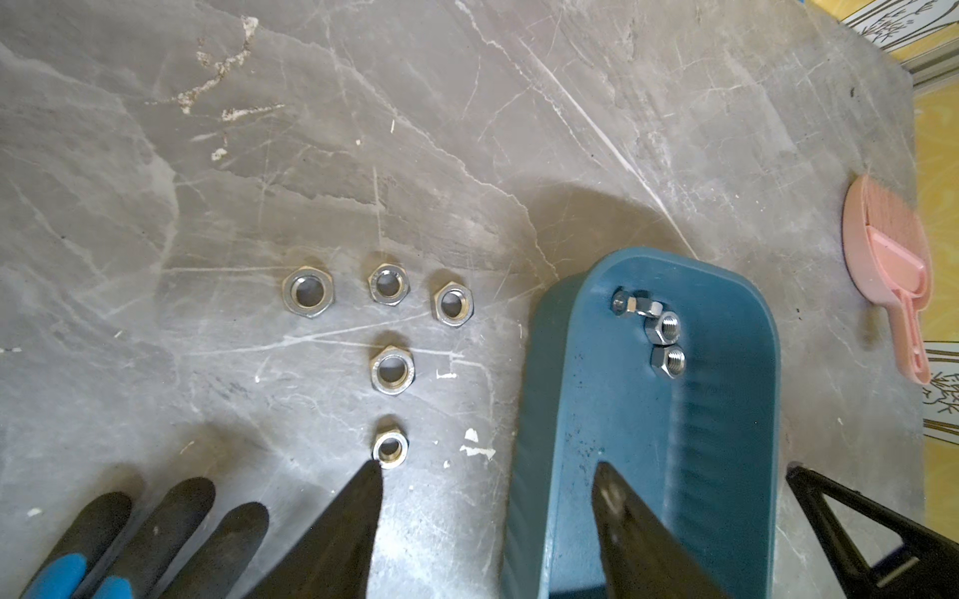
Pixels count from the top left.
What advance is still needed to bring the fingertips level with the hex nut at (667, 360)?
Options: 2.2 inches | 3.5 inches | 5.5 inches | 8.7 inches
5.5 inches
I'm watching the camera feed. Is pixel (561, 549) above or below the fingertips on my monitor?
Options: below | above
below
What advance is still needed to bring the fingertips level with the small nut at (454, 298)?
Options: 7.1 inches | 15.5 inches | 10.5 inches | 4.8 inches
4.8 inches
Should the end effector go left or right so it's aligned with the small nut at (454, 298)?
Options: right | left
left
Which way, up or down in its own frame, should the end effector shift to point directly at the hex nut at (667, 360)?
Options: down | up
down
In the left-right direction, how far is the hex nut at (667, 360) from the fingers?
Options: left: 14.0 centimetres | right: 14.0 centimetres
right: 14.0 centimetres
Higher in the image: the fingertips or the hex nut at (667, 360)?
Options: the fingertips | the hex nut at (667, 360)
the hex nut at (667, 360)
